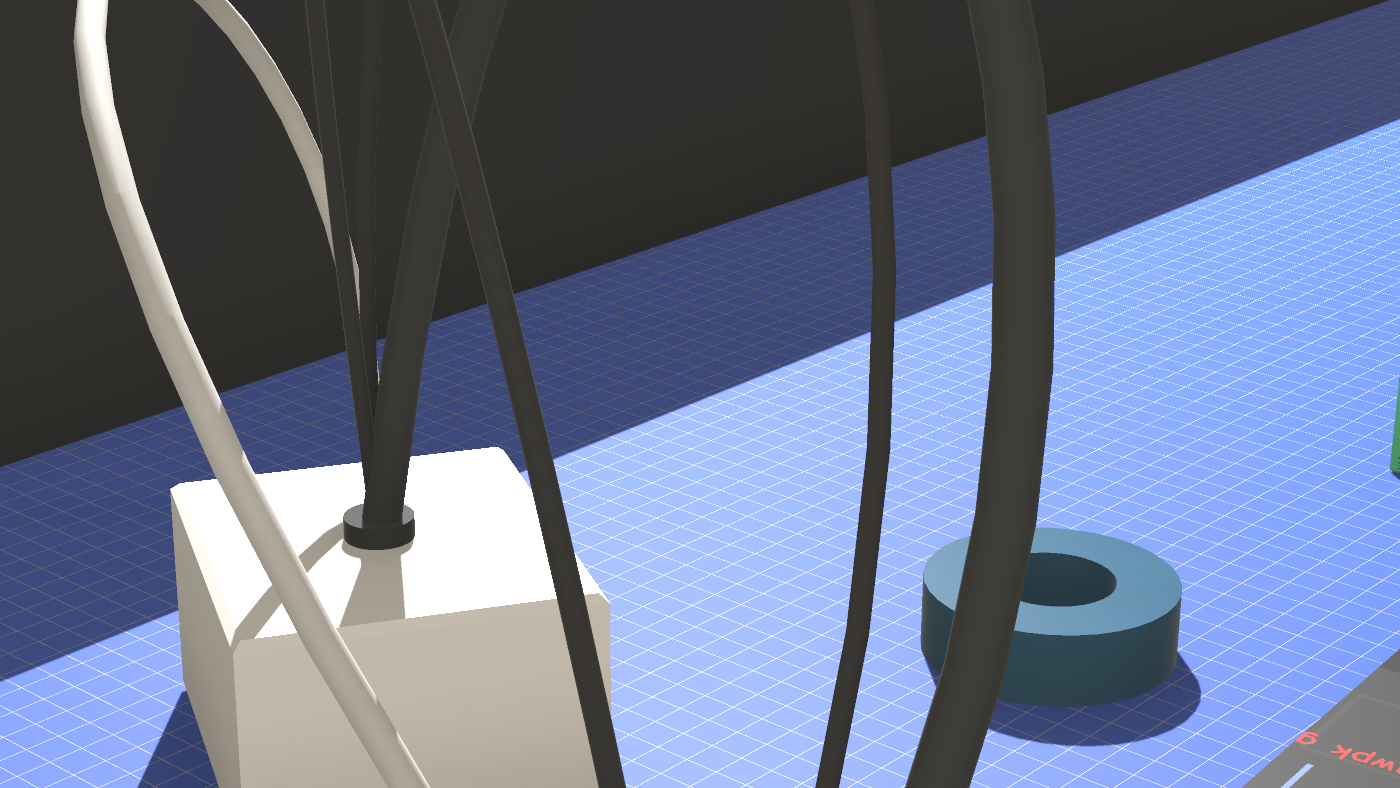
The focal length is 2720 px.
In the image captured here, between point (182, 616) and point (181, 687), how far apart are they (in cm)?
2.4

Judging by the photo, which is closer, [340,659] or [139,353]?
[340,659]

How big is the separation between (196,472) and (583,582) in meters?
0.23

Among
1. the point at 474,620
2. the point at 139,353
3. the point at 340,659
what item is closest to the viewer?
the point at 340,659

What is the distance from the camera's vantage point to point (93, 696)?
0.65 meters

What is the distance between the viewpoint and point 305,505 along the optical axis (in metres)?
0.63

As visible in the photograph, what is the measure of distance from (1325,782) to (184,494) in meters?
0.27

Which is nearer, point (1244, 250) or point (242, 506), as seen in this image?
point (242, 506)

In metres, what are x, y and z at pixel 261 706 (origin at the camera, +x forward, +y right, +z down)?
(0.565, -0.091, 0.065)

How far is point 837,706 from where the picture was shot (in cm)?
40.0

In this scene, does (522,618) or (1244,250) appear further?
(1244,250)

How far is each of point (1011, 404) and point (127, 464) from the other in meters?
0.46

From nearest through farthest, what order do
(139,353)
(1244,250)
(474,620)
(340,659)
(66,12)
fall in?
(340,659) < (474,620) < (66,12) < (139,353) < (1244,250)

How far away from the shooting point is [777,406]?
83.8cm

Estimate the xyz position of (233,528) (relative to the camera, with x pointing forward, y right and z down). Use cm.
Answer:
(61.4, -10.5, 3.0)

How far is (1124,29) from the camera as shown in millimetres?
1238

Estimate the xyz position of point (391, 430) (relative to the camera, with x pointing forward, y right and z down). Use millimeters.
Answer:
(590, -67, 8)

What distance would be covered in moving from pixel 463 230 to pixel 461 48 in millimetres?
414

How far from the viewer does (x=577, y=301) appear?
930 millimetres

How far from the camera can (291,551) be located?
388 millimetres

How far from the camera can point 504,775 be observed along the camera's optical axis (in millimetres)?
589

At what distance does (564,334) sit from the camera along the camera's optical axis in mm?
898

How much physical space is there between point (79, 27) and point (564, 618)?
147 mm
